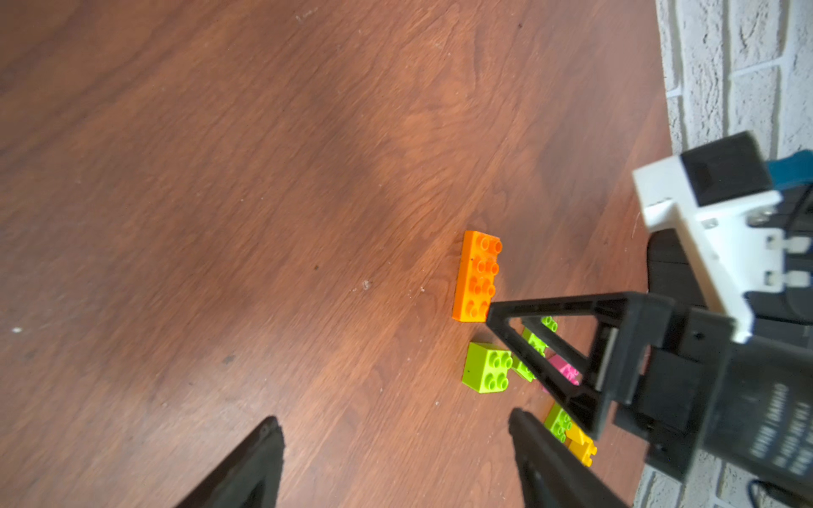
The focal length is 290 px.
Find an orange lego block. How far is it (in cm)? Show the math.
Location: (475, 291)
Endpoints: (470, 321), (484, 234)
Size in the image = sqrt((484 - 470)^2 + (321 - 234)^2) = 88 px
Actual size: about 6.3 cm
Depth = focal length * actual size / size in the image = 290 * 6.3 / 88 = 20.8 cm
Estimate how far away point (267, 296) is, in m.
0.144
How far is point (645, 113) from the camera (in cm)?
40.5
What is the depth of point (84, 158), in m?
0.104
